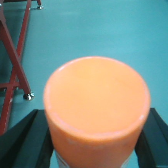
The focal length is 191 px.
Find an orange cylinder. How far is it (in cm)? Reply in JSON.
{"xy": [97, 94], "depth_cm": 9.9}
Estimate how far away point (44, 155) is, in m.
0.10
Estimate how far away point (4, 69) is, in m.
1.64
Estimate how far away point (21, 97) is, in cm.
141.1
